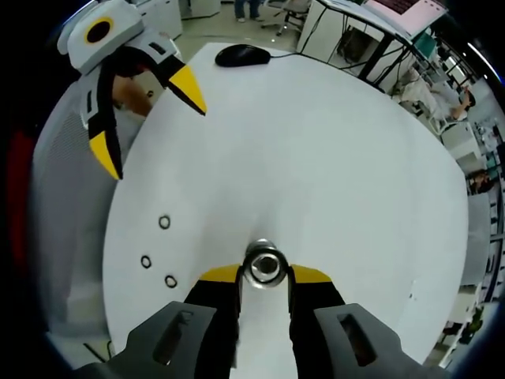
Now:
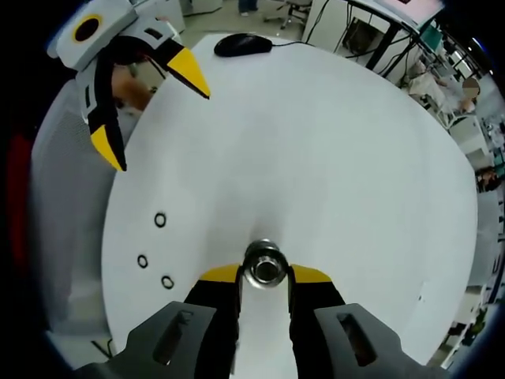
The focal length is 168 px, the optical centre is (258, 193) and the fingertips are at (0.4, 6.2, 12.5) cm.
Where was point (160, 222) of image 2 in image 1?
[164, 224]
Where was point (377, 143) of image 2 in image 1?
[367, 150]
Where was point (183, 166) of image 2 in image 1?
[184, 172]
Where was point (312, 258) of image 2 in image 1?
[307, 257]
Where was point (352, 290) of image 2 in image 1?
[349, 288]
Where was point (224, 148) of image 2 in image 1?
[223, 157]
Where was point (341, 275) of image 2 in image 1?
[338, 274]
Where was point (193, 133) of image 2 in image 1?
[193, 143]
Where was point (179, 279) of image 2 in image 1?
[182, 278]
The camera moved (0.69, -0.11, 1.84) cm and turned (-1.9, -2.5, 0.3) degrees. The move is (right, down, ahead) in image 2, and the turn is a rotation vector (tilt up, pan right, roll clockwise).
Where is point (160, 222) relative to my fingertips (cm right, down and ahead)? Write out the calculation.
Match in image 1: (164, 224)
Lens distortion: too large to triangulate
Depth ≈ 17.8 cm
Right of the camera ≈ -12.0 cm
Down from the camera ≈ 3.5 cm
Offset = (right, down, depth) - fingertips = (-12.0, 3.5, 17.8) - (0.4, 6.2, 12.5) = (-12.4, -2.7, 5.3) cm
Between the fingers? no
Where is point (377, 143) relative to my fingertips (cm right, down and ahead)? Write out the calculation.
Match in image 1: (367, 150)
Lens distortion: too large to triangulate
Depth ≈ 20.8 cm
Right of the camera ≈ 18.8 cm
Down from the camera ≈ -8.0 cm
Offset = (right, down, depth) - fingertips = (18.8, -8.0, 20.8) - (0.4, 6.2, 12.5) = (18.4, -14.2, 8.3) cm
Between the fingers? no
